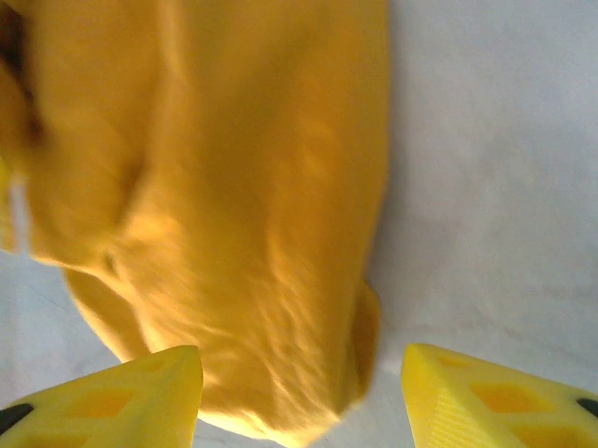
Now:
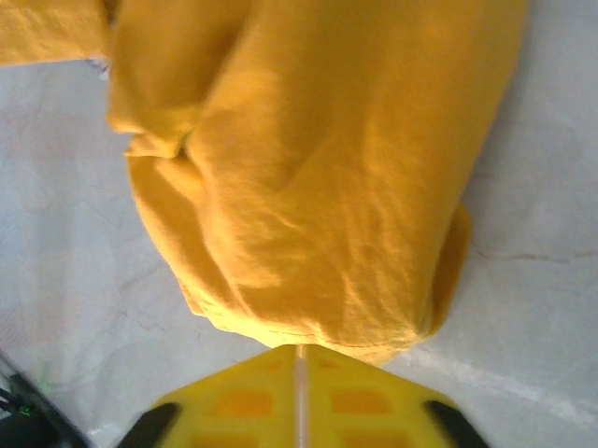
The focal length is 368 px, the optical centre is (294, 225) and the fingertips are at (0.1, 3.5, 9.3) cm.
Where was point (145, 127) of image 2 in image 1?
[68, 258]
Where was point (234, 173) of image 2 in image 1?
[156, 295]
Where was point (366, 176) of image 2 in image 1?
[276, 284]
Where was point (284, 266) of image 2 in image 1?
[217, 366]
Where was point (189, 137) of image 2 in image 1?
[113, 257]
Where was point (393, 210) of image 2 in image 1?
[301, 315]
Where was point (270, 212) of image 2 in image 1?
[195, 324]
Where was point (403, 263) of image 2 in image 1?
[315, 361]
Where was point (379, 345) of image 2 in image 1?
[308, 428]
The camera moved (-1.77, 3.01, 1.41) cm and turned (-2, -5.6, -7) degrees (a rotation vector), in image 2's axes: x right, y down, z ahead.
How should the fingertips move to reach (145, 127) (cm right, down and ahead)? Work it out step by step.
Match in image 1: (68, 258)
Lens distortion: small
Without the rotation = (68, 258) rotated by (2, 5.6, 7) degrees = (114, 220)
Parallax in y = 220 - 127 = 93 px
Pixels from centre = 220 - 225 = -5 px
Depth = (focal length * move down - pixels from centre * move ahead) / parallax = (368 * 3.01 - (-5) * 1.41) / 93 = (1107.68 - (-7.05)) / 93 = 1114.73 / 93 = 12.0 cm
Right of the camera = (x - centre x) * depth / focal length = (145 - 294) * 12.0 / 368 = -4.9 cm
Down from the camera = (y - centre y) * depth / focal length = (127 - 225) * 12.0 / 368 = -3.2 cm
From the fingertips = (right, down, depth) - fingertips = (-4.9, -3.2, 12.0) - (0.1, 3.5, 9.3) = (-5.0, -6.7, 2.7) cm
If I closed now, would that point be between the fingertips? no
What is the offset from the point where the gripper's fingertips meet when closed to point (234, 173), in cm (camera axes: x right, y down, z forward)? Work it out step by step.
Match in image 1: (156, 295)
Lens distortion: small
Without the rotation = (156, 295) rotated by (2, 5.6, 7) degrees = (190, 265)
Parallax in y = 265 - 173 = 92 px
Pixels from centre = 265 - 225 = 40 px
Depth = (focal length * move down - pixels from centre * move ahead) / parallax = (368 * 3.01 - 40 * 1.41) / 92 = (1107.68 - 56.4) / 92 = 1051.28 / 92 = 11.4 cm
Right of the camera = (x - centre x) * depth / focal length = (234 - 294) * 11.4 / 368 = -1.9 cm
Down from the camera = (y - centre y) * depth / focal length = (173 - 225) * 11.4 / 368 = -1.6 cm
From the fingertips = (right, down, depth) - fingertips = (-1.9, -1.6, 11.4) - (0.1, 3.5, 9.3) = (-2.0, -5.1, 2.1) cm
If I closed now, would that point be between the fingertips? no
